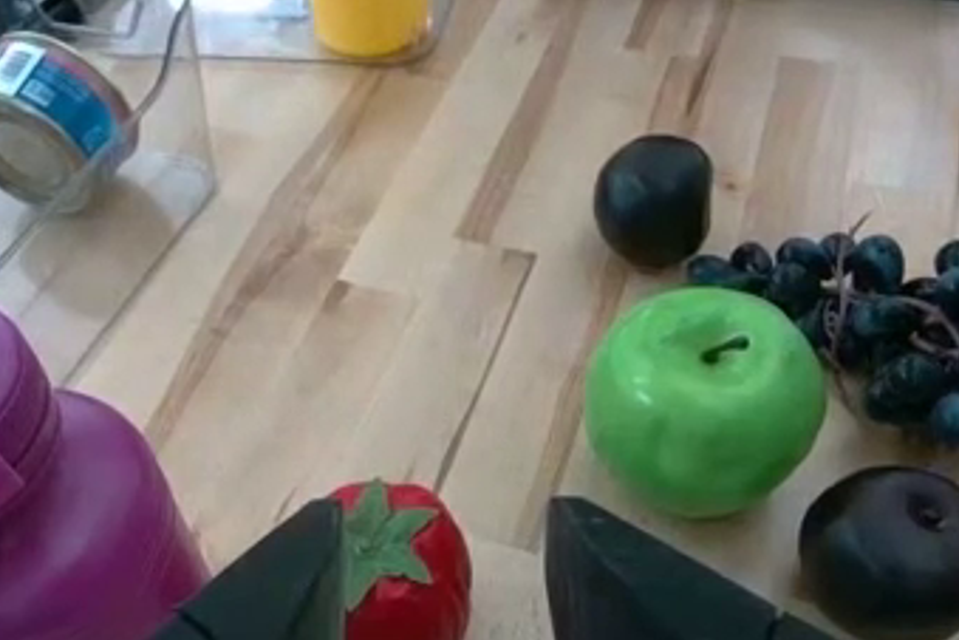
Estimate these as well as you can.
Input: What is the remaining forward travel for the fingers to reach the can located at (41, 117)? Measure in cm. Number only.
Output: 35
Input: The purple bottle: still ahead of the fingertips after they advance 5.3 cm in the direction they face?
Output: yes
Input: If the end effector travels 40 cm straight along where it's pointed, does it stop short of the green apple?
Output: no
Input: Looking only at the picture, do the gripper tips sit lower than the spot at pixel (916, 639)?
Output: no
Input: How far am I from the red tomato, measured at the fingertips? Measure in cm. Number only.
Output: 17
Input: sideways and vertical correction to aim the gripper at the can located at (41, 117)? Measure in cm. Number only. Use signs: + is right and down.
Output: [-17, -2]
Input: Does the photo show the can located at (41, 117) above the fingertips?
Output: yes
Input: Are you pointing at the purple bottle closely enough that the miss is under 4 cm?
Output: no
